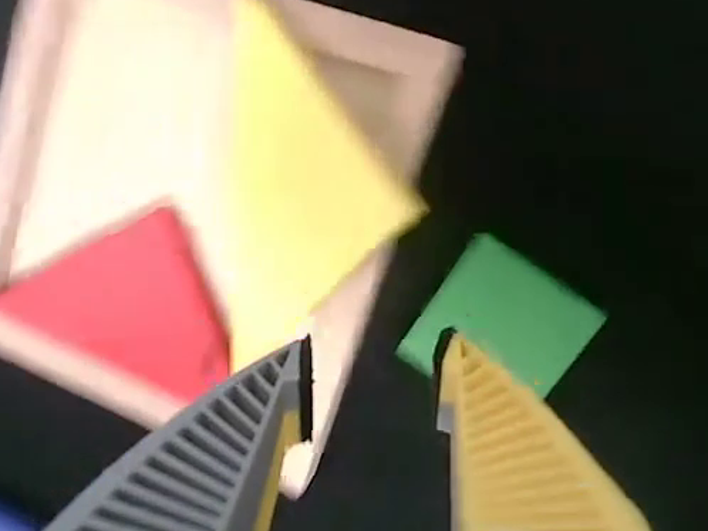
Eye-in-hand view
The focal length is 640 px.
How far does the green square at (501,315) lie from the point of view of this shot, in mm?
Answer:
160 mm
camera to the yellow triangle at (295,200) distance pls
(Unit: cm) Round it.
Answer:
17 cm
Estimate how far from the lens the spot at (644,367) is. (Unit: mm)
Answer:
159 mm
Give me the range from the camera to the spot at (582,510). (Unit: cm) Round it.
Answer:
8 cm
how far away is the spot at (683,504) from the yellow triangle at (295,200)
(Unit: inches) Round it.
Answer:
5 in
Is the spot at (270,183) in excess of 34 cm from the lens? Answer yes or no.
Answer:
no
